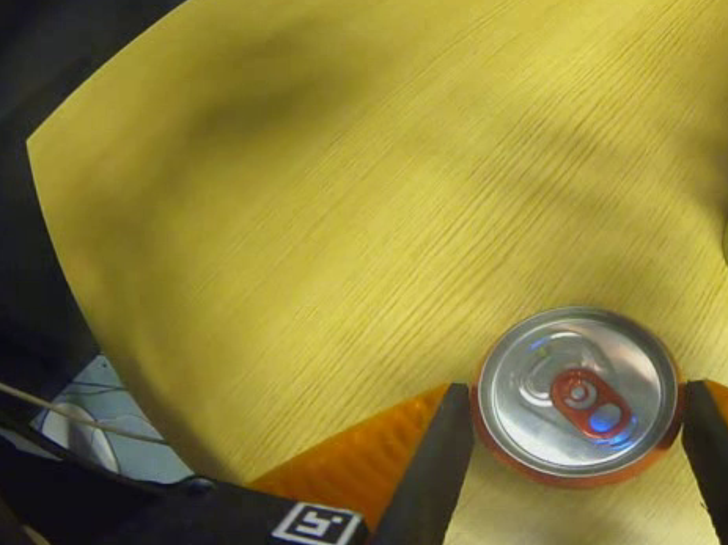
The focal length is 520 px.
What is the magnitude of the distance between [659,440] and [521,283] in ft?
0.43

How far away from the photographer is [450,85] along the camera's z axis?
0.32 metres

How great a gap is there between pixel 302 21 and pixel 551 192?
1.054ft

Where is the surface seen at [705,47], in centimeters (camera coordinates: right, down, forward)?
(22.3, -17.4, 25.4)

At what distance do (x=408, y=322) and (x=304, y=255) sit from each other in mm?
80

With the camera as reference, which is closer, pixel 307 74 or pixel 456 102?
pixel 456 102

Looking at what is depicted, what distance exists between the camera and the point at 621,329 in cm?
12.7

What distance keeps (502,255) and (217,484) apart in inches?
7.55

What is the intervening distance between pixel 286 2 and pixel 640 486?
53.6 centimetres

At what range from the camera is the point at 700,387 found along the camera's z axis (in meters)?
0.12

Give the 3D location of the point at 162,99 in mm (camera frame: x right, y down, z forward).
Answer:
(-210, -167, 442)

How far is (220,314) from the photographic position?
297mm

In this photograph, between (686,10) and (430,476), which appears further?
(686,10)

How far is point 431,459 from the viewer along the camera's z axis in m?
0.12

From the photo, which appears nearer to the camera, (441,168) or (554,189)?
(554,189)

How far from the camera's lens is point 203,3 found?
0.54 m

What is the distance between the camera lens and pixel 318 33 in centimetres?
40.3

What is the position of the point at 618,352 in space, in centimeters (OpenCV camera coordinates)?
(6.7, 2.7, 12.5)

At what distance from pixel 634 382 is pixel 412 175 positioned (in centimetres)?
20.1

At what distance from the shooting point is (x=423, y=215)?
274mm

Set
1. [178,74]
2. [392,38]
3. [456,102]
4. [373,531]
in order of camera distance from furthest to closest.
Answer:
[178,74], [392,38], [456,102], [373,531]

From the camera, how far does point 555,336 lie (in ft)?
0.44

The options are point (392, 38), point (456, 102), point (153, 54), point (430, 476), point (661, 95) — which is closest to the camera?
point (430, 476)
